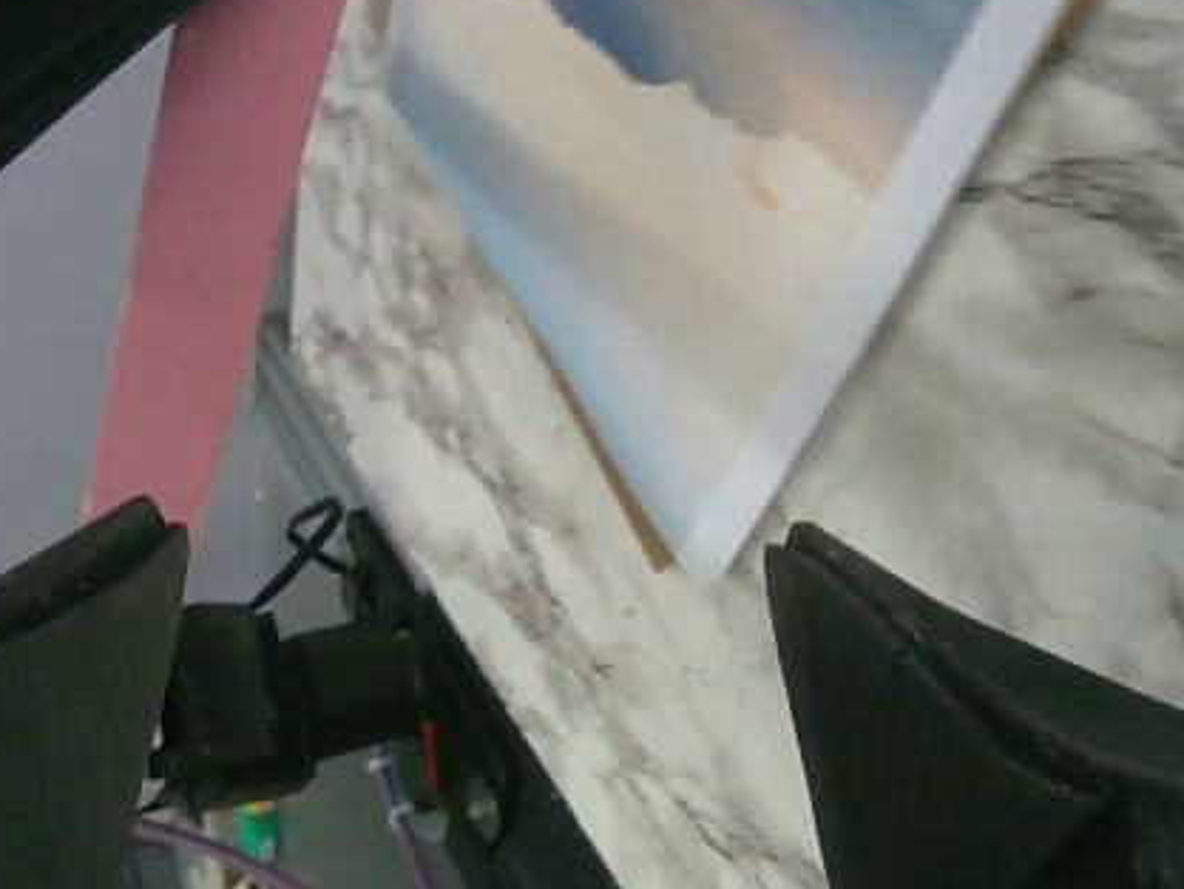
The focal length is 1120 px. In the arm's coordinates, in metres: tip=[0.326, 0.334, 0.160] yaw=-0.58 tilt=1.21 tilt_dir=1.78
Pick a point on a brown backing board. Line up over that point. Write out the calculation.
Brown backing board: pixel (651, 535)
Spot straight below the gripper: (1138, 437)
Error right in the picture ~ -0.165 m
Error up in the picture ~ -0.059 m
Picture right, in the arm's axes = (cos(yaw), sin(yaw)) = (cos(-0.58), sin(-0.58)) = (0.836, -0.548)
Picture up, in the arm's axes = (-sin(yaw), cos(yaw)) = (0.548, 0.836)
Move = error right * picture right + error up * picture up = -0.165 * (0.836, -0.548) + (-0.059) * (0.548, 0.836) = (-0.170, 0.041) m
Goal = tip + move = (0.326, 0.334) + (-0.170, 0.041) = (0.156, 0.375) m
Distance to move = sqrt((-0.170)**2 + 0.041**2) = 0.175 m
Lined up already (within 0.02 m)? 0.175 >= 0.02, so no
